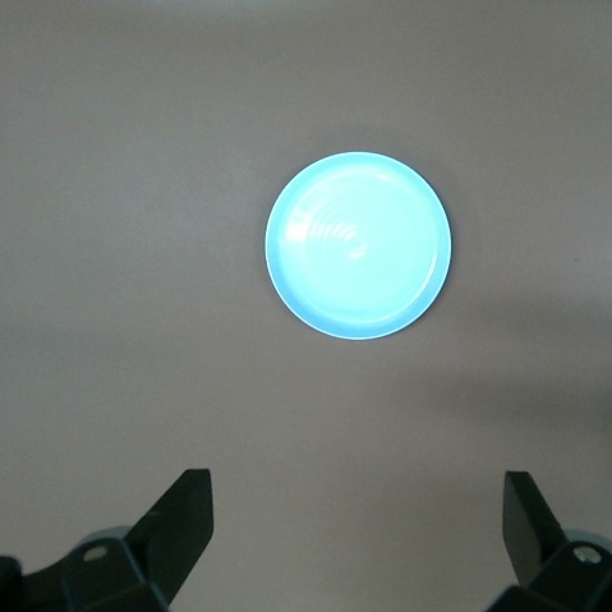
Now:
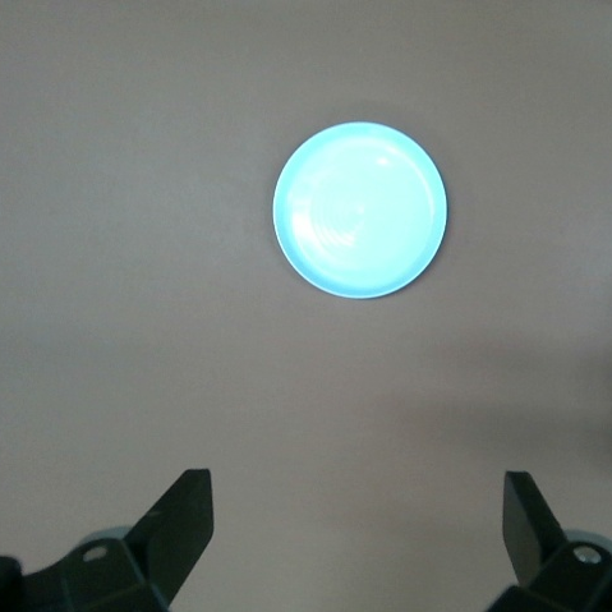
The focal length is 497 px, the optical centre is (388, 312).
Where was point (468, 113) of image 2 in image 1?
[470, 133]
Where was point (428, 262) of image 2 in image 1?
[433, 298]
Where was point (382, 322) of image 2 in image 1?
[386, 360]
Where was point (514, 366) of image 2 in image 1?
[527, 401]
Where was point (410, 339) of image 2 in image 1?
[416, 376]
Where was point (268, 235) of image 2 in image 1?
[263, 272]
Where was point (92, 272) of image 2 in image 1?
[83, 316]
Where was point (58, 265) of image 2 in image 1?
[48, 309]
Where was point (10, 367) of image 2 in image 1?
[6, 415]
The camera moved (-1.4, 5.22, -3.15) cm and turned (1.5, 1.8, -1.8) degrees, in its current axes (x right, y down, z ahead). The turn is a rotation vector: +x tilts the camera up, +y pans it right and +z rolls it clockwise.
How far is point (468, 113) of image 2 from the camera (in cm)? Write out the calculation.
In image 1: (470, 133)
Lens distortion: small
With the camera's turn undone = (470, 133) rotated by (-1.5, -1.8, 1.8) degrees = (459, 151)
Disparity in y = 151 - 113 = 38 px
Pixels from centre = 151 - 312 = -161 px
Depth = (focal length * move down - pixels from centre * move ahead) / disparity = (497 * 5.22 - (-161) * (-3.15)) / 38 = (2594.34 - 507.15) / 38 = 2087.19 / 38 = 54.9 cm
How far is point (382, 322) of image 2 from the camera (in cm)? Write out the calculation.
In image 1: (386, 360)
Lens distortion: small
With the camera's turn undone = (386, 360) rotated by (-1.5, -1.8, 1.8) degrees = (369, 373)
Disparity in y = 373 - 322 = 51 px
Pixels from centre = 373 - 312 = 61 px
Depth = (focal length * move down - pixels from centre * move ahead) / disparity = (497 * 5.22 - 61 * (-3.15)) / 51 = (2594.34 - (-192.15)) / 51 = 2786.49 / 51 = 54.6 cm
